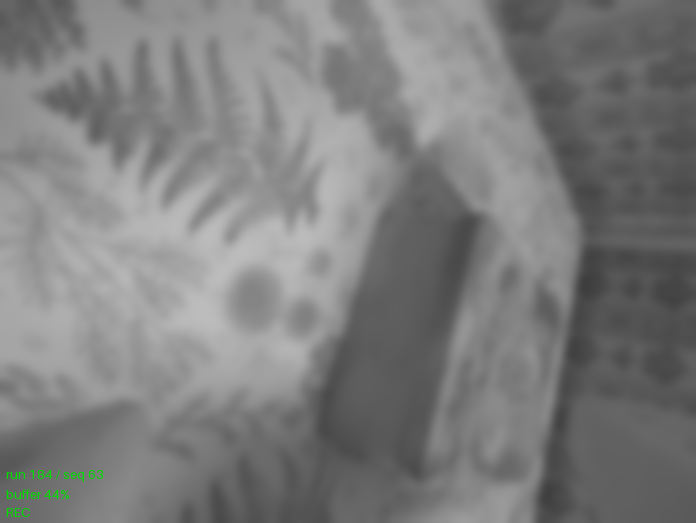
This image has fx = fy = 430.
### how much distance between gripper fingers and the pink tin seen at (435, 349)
Approx. 17.6 centimeters

